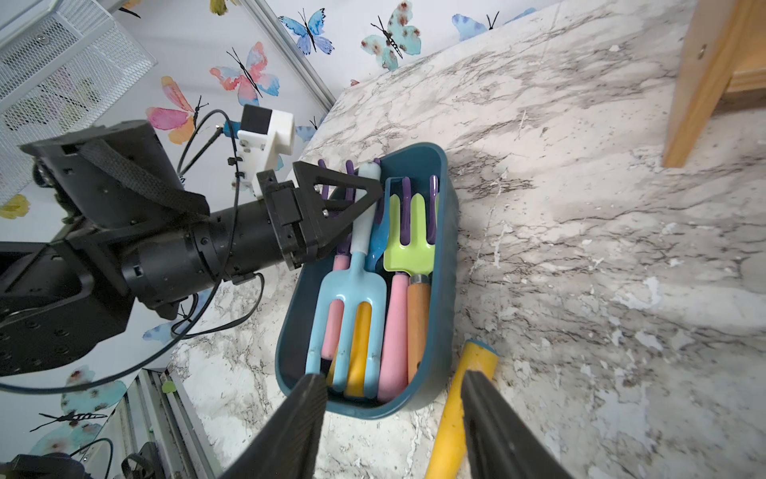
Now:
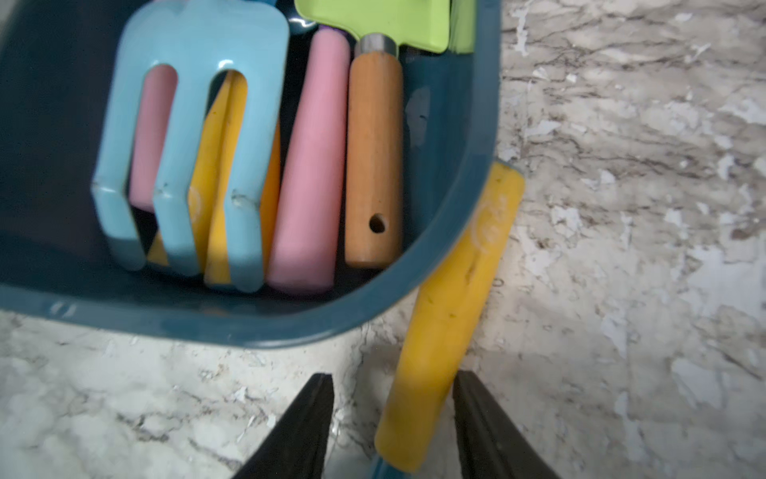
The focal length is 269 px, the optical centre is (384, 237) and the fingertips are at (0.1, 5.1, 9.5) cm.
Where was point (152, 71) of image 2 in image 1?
[334, 300]
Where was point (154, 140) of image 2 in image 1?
[335, 330]
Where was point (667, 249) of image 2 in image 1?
[582, 390]
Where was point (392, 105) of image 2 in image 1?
[424, 307]
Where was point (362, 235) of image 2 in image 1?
[414, 370]
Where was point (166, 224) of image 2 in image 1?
[338, 369]
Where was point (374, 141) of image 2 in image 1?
[418, 325]
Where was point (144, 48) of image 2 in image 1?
[330, 291]
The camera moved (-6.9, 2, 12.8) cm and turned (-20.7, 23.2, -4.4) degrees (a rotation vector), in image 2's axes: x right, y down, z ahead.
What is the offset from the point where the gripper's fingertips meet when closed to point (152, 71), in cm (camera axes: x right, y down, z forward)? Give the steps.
Same point in image 1: (334, 300)
Lens distortion: small, but non-square pixels can throw off triangulation
Depth ≈ 10.2 cm
Right of the camera ≈ -8.9 cm
Down from the camera ≈ -5.9 cm
Offset = (right, down, depth) − fingertips = (-8.9, -5.9, 10.2) − (0.1, 5.1, 9.5) = (-9.0, -11.0, 0.7) cm
Would closing now pinch that exact spot? no
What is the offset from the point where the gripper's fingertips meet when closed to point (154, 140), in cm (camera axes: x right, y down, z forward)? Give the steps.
Same point in image 1: (335, 330)
Lens distortion: small, but non-square pixels can throw off triangulation
Depth ≈ 10.1 cm
Right of the camera ≈ -8.7 cm
Down from the camera ≈ -3.4 cm
Offset = (right, down, depth) − fingertips = (-8.7, -3.4, 10.1) − (0.1, 5.1, 9.5) = (-8.8, -8.5, 0.6) cm
Would closing now pinch that exact spot? no
